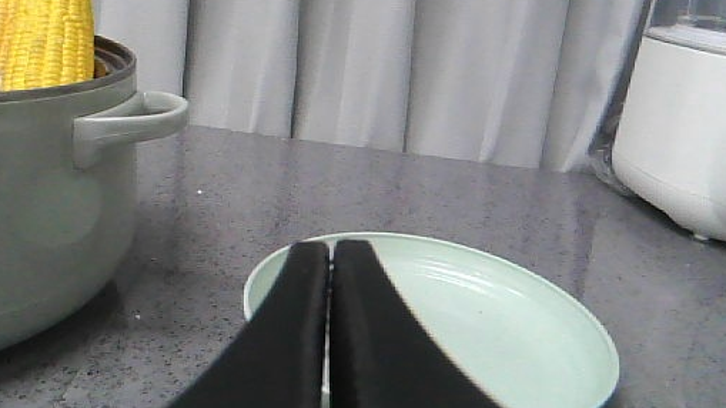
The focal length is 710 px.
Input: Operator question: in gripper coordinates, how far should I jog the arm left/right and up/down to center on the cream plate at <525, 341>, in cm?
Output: right 11.4 and down 20.2
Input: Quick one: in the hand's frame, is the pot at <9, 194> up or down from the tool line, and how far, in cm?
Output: down 6.9
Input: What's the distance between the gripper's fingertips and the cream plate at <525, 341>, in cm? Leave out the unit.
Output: 33.4
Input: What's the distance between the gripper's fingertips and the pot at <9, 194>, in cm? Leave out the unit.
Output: 22.9
